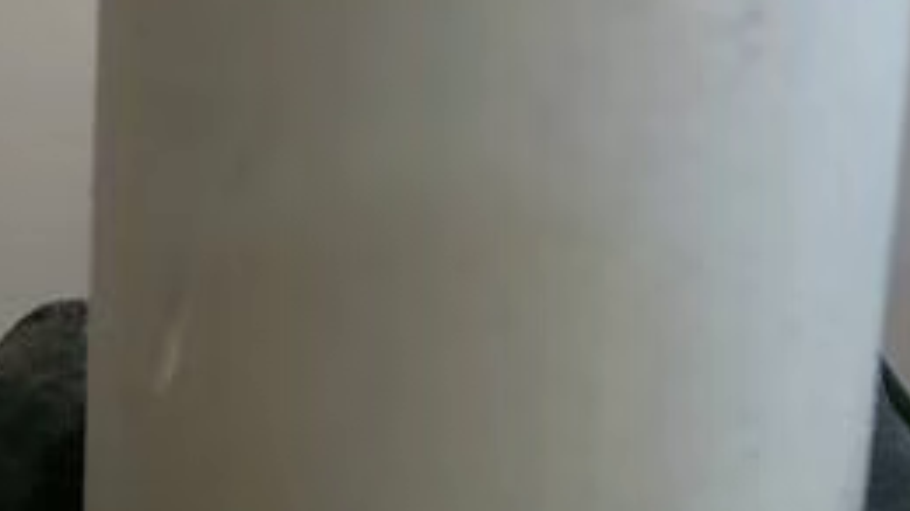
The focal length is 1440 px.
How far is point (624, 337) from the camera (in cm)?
5.5
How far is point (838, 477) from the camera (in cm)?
6.0
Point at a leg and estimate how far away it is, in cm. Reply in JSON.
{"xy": [519, 253], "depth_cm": 5.4}
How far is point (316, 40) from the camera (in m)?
0.055
